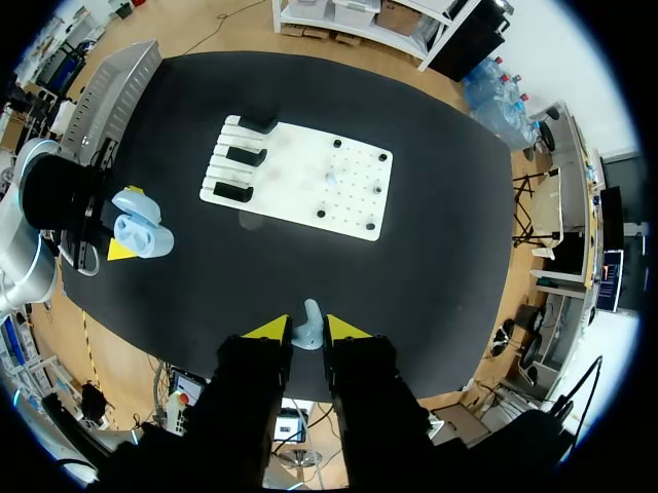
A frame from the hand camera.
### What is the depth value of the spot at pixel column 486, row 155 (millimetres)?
369 millimetres

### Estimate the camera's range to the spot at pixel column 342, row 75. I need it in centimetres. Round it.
34 centimetres

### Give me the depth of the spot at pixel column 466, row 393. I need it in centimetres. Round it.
116 centimetres

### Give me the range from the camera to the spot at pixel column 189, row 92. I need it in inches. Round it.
12 inches

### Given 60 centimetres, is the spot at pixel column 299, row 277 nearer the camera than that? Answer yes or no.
yes

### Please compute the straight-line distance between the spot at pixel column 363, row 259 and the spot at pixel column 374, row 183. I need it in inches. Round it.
5 inches

